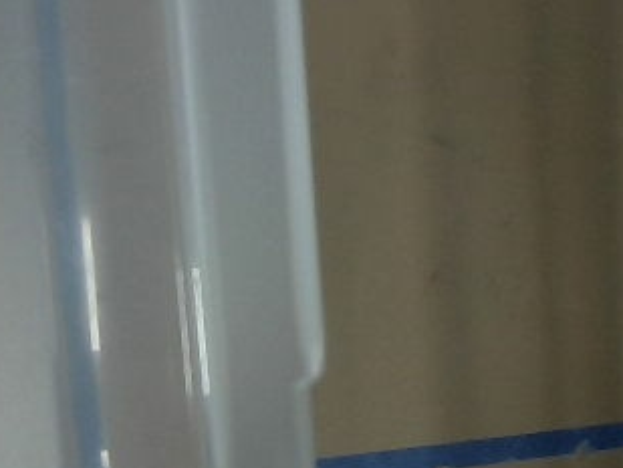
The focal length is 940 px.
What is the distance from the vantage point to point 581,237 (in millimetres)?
330

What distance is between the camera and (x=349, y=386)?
0.33m

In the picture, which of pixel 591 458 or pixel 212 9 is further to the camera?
pixel 591 458

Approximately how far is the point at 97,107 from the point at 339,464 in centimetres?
14.8

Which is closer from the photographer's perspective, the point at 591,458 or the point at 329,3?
the point at 329,3

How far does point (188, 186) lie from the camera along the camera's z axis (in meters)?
0.32

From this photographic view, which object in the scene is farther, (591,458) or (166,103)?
(591,458)

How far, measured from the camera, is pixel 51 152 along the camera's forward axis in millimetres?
318

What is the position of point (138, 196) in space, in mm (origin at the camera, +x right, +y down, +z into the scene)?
(-57, -12, 321)

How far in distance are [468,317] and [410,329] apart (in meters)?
0.02

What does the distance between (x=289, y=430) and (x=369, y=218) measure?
3.13 inches

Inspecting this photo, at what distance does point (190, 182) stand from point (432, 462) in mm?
131

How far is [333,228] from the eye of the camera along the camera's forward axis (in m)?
0.33

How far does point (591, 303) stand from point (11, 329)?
20.0 centimetres

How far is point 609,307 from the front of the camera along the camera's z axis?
13.12 inches

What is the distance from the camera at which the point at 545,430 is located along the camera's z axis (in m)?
0.34

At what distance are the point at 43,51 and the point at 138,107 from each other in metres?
0.03

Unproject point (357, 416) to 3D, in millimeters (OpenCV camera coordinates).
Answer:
(17, 65, 334)

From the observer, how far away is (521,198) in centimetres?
32.7

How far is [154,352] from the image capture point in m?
0.33

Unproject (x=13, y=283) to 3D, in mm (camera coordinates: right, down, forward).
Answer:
(-97, 16, 322)
